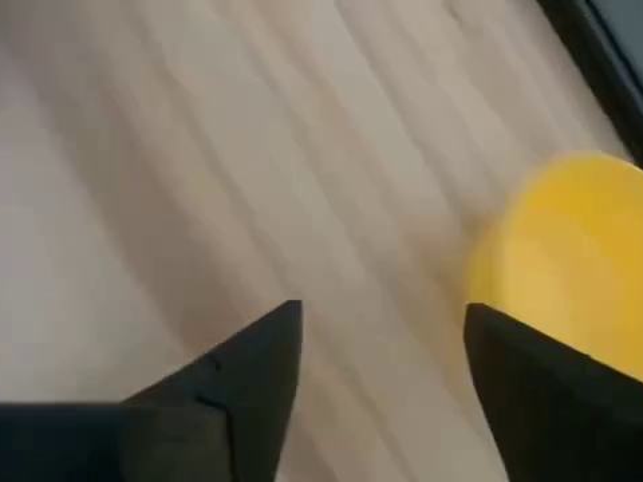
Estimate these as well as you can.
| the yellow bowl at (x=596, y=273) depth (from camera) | 210 mm |
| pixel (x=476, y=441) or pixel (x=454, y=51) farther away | Pixel (x=454, y=51) |
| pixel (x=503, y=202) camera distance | 231 mm |
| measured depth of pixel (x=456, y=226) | 220 mm |
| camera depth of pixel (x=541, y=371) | 69 mm |
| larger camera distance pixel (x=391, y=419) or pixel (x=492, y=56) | Pixel (x=492, y=56) |
